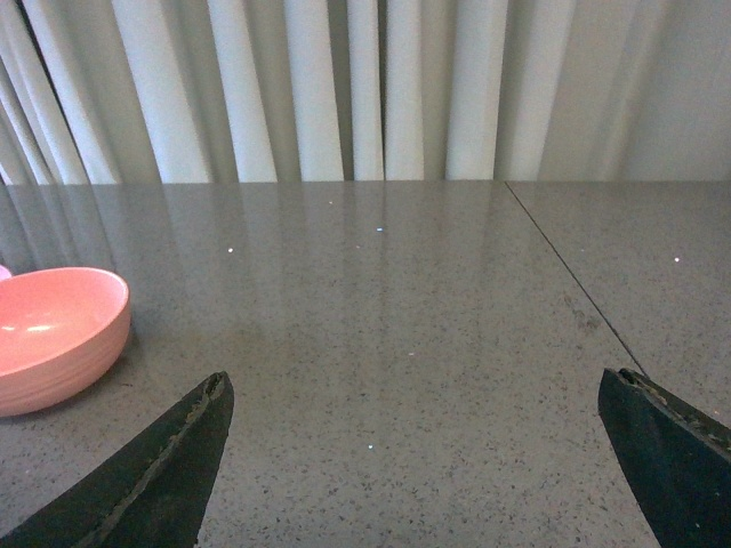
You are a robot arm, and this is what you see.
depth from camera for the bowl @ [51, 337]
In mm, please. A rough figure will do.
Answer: 365
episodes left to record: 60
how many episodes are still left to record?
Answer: There are 60 episodes left to record.
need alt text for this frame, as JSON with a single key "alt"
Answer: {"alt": "Wrist camera view of a speckled grey surface with a pink bowl at the left edge, pale vertical folds behind, and two dark gripper fingers in the foreground"}
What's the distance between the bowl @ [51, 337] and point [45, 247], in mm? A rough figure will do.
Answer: 241
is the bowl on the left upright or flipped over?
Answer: Upright
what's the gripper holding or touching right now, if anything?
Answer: The gripper isn't holding or touching anything.
